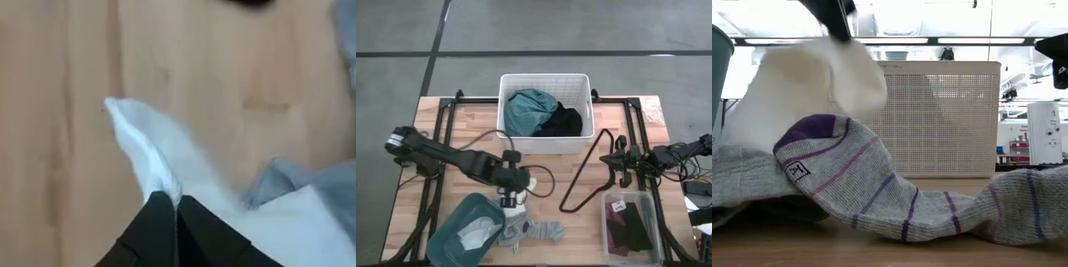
Input: Is the surface at (236, 67) less than 70cm from the camera? Yes or no?
Output: Yes
Input: Is the surface at (215, 57) less than 47cm from the camera? Yes or no?
Output: Yes
Input: Is the surface at (338, 209) less than 60cm from the camera? Yes or no?
Output: Yes
Input: Is the surface at (138, 240) less than 10cm from the camera? Yes or no?
Output: Yes
Input: Is the surface at (281, 29) less than 54cm from the camera? Yes or no?
Output: Yes
Input: Is the surface at (129, 32) less than 20cm from the camera? Yes or no?
Output: No
Input: is the surface at (277, 106) further away than 19cm from cam
Yes or no?
Output: Yes
Input: How far is the surface at (277, 106) away from the surface at (215, 57)? Measure in centimeters. Tell me briefly.
Output: Somewhere around 6.1cm.
